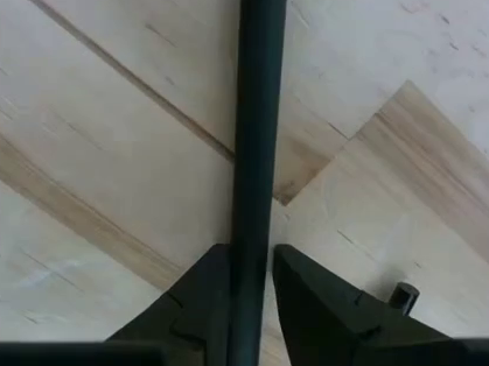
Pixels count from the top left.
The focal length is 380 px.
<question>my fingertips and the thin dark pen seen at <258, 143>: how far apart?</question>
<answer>44 mm</answer>
